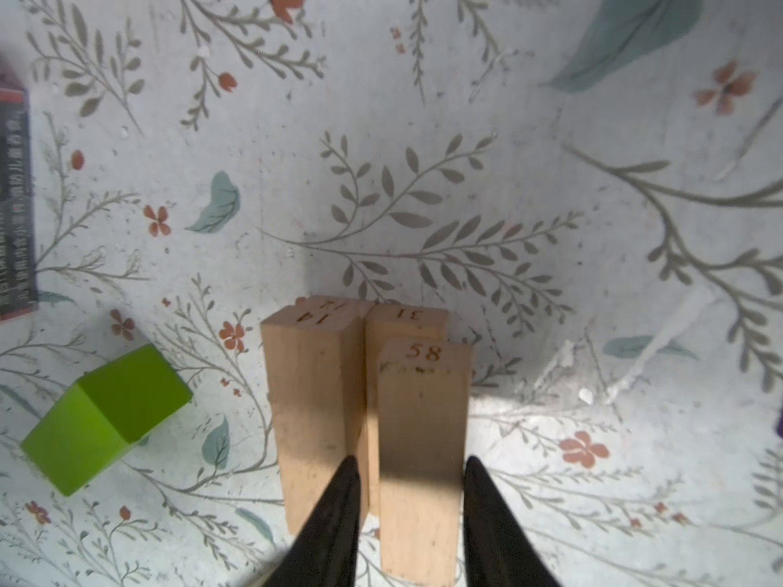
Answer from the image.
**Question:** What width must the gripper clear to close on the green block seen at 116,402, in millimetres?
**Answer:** 30 millimetres.

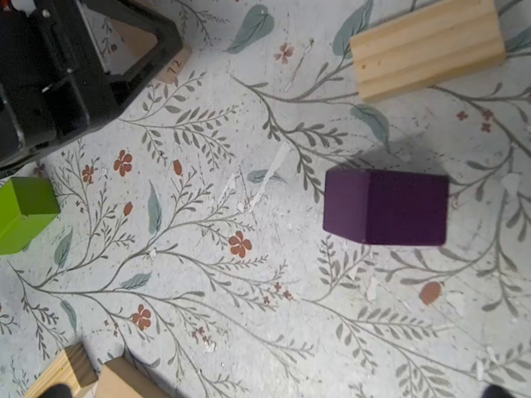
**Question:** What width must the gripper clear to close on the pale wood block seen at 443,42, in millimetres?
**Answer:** 31 millimetres.

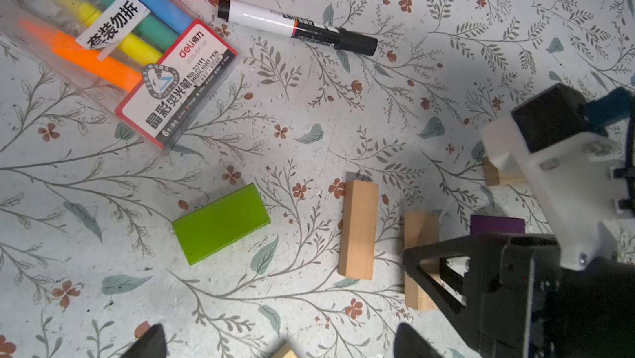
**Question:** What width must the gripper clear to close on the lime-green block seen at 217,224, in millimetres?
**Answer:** 29 millimetres.

